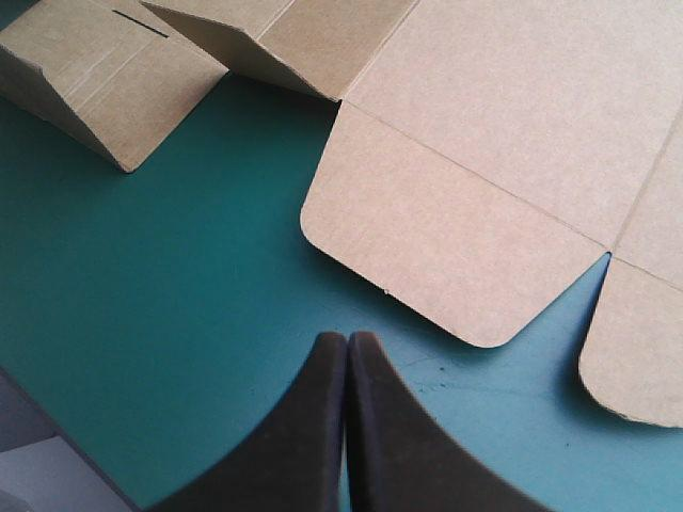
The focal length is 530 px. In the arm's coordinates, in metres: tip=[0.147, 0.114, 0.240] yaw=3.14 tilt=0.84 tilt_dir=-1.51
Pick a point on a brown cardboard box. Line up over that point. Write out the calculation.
Brown cardboard box: pixel (100, 68)
Spot straight below the gripper: (362, 441)
Offset right in the image ≈ -0.184 m
Offset up in the image ≈ 0.245 m
Image right, in the arm's axes = (cos(yaw), sin(yaw)) = (cos(3.14), sin(3.14)) = (-1.000, 0.002)
Image up, in the arm's axes = (-sin(yaw), cos(yaw)) = (-0.002, -1.000)
Move = offset right × image right + offset up × image up = -0.184 × (-1.000, 0.002) + 0.245 × (-0.002, -1.000) = (0.184, -0.245) m
Target = tip + move = (0.147, 0.114) + (0.184, -0.245) = (0.331, -0.131) m
Length of the move = √(0.184² + (-0.245)²) = 0.306 m
Lined up before moving (within 0.02 m)? 0.306 ≥ 0.02, so no
